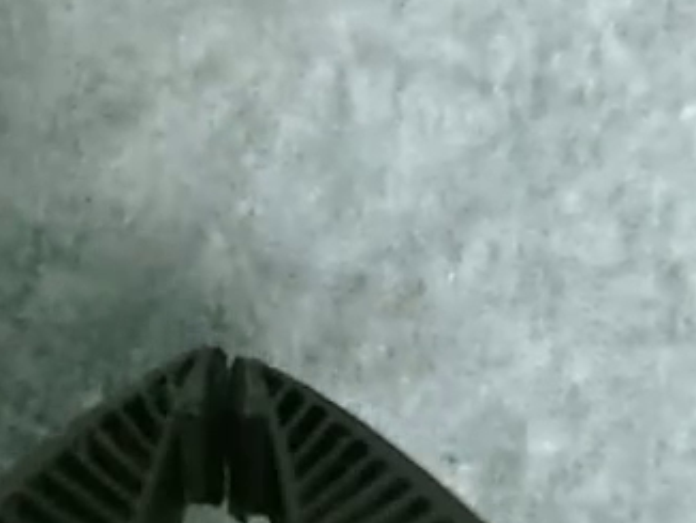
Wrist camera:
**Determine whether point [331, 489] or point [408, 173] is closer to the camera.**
Point [331, 489]

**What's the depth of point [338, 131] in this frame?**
14.0 cm

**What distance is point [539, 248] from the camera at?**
13.9 cm

